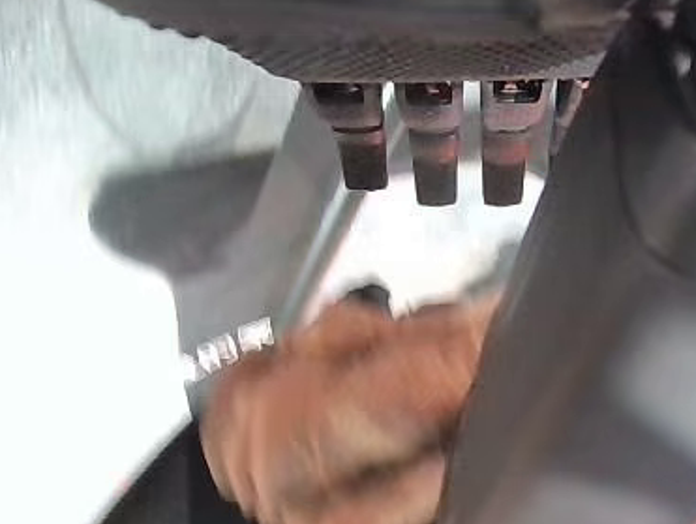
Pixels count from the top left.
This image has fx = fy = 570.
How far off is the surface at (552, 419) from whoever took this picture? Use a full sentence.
Looking through the camera, the surface at (552, 419) is about 0.075 metres away.
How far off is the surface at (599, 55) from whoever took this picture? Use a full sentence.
Looking through the camera, the surface at (599, 55) is about 0.077 metres away.
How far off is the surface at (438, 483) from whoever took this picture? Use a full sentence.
Looking through the camera, the surface at (438, 483) is about 0.136 metres away.
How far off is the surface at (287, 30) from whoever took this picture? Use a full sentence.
Looking through the camera, the surface at (287, 30) is about 0.069 metres away.
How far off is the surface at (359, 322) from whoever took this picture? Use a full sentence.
Looking through the camera, the surface at (359, 322) is about 0.160 metres away.
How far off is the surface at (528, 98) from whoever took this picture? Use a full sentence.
Looking through the camera, the surface at (528, 98) is about 0.123 metres away.
